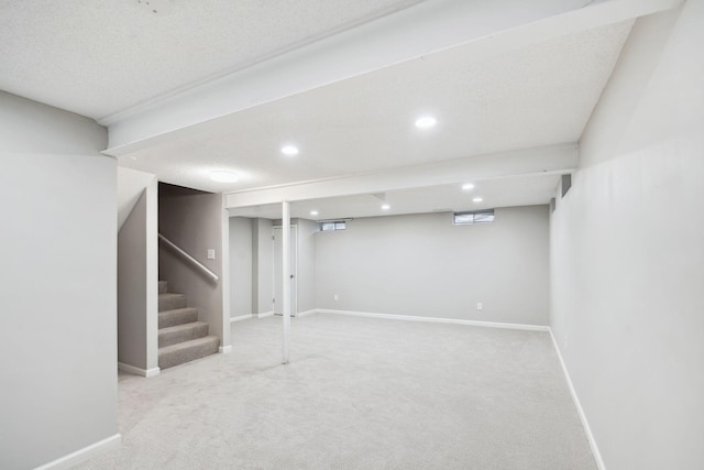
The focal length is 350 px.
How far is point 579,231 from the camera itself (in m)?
2.79

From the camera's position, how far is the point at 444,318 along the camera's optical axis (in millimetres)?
6848

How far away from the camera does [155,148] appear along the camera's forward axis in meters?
2.92

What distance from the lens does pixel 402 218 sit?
7336mm

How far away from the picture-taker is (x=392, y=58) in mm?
1342

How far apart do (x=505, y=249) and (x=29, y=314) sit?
642cm

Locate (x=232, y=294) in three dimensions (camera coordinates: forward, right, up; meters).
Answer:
(7.18, -2.45, -1.22)

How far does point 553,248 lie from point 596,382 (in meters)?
3.30

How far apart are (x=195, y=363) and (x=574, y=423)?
13.5 ft

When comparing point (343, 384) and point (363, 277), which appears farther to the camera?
point (363, 277)

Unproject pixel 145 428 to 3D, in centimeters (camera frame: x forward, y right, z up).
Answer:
(280, -165, -154)

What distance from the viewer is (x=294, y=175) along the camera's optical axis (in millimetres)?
4074

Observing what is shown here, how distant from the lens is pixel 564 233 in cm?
370

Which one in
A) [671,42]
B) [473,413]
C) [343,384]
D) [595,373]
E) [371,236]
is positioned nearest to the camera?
[671,42]

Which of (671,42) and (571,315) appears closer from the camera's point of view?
(671,42)

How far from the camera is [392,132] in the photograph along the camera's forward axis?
2635 mm

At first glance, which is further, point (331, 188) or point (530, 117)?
point (331, 188)

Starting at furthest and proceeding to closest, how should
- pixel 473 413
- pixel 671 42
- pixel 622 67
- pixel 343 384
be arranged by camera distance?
pixel 343 384, pixel 473 413, pixel 622 67, pixel 671 42

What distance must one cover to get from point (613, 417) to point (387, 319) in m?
5.42

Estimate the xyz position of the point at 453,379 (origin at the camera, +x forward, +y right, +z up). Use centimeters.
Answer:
(384, 111, -158)

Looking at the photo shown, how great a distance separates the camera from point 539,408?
3.08 metres

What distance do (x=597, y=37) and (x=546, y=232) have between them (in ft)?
17.3

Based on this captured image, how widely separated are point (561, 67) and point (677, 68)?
72 cm
